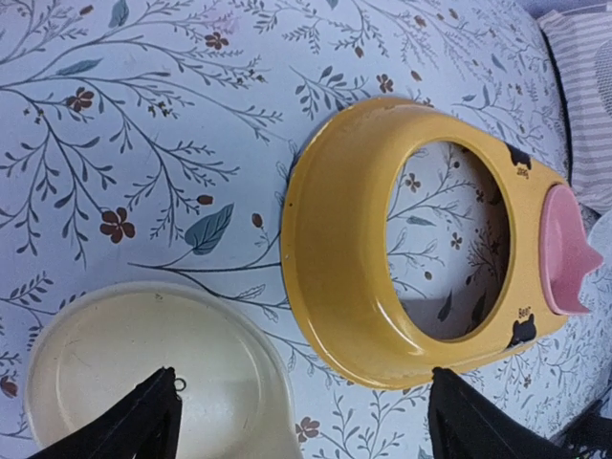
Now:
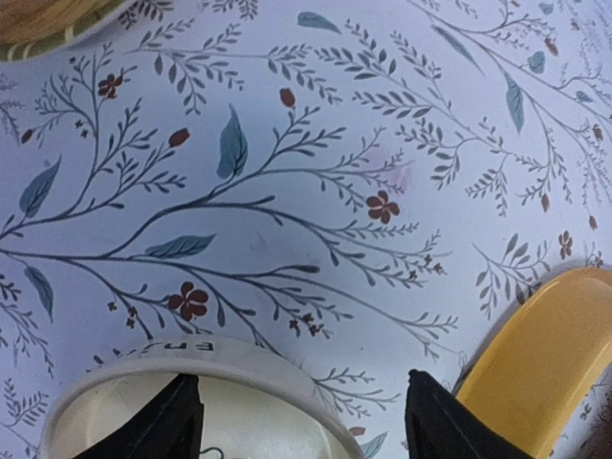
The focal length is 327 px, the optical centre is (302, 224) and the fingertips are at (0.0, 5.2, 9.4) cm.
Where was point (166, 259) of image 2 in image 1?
[69, 75]
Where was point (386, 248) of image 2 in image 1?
[218, 63]
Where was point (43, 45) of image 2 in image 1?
out of view
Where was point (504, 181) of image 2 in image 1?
[317, 33]
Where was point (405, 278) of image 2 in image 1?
[234, 82]
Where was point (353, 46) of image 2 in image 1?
out of view
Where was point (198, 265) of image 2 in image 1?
[90, 76]
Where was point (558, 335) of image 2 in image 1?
[381, 129]
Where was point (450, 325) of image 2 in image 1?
[276, 118]
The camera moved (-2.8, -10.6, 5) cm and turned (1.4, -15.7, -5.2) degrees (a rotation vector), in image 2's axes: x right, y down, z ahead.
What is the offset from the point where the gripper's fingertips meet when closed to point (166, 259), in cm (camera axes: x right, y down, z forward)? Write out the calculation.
Same point in image 1: (69, 75)
Lens distortion: too large to triangulate
Depth by eye ≈ 12.4 cm
Right of the camera ≈ -5.5 cm
Down from the camera ≈ 1.4 cm
From the fingertips = (right, down, depth) - fingertips = (-5.5, 1.4, 12.4) - (0.0, 5.2, 9.4) = (-5.5, -3.8, 3.0) cm
Would the fingertips close on that exact spot? no
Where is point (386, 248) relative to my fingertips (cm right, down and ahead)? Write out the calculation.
Same point in image 1: (218, 63)
Lens distortion: too large to triangulate
Depth by eye ≈ 13.7 cm
Right of the camera = (x - centre x) * depth / focal length = (386 - 302) * 13.7 / 327 = 3.5 cm
Down from the camera = (y - centre y) * depth / focal length = (248 - 224) * 13.7 / 327 = 1.0 cm
From the fingertips = (right, down, depth) - fingertips = (3.5, 1.0, 13.7) - (0.0, 5.2, 9.4) = (3.5, -4.2, 4.3) cm
Would the fingertips close on that exact spot? no
